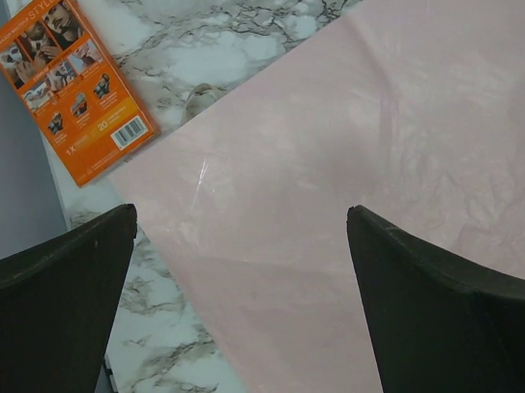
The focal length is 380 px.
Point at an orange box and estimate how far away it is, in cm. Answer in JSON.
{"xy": [67, 79], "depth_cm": 36.5}
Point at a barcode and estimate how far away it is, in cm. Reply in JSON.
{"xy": [133, 129], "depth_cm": 36.2}
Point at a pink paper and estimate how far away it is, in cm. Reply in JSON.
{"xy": [418, 112], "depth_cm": 34.6}
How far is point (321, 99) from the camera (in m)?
0.355
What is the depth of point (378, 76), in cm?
34.8
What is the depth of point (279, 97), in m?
0.355
